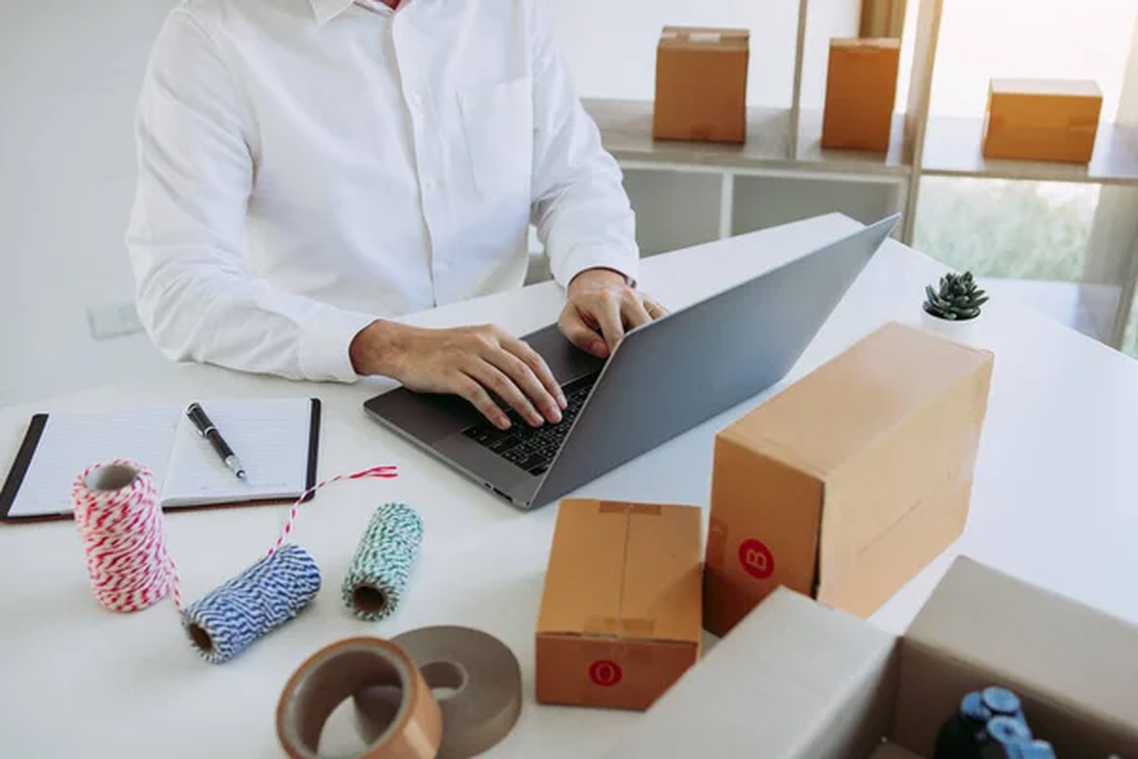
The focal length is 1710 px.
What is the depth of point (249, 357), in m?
1.35
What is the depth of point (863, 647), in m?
0.94
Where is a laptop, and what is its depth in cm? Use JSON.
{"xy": [638, 380], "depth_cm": 113.2}
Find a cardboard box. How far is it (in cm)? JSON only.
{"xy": [844, 475], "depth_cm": 100.4}
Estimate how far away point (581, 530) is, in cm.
109.1
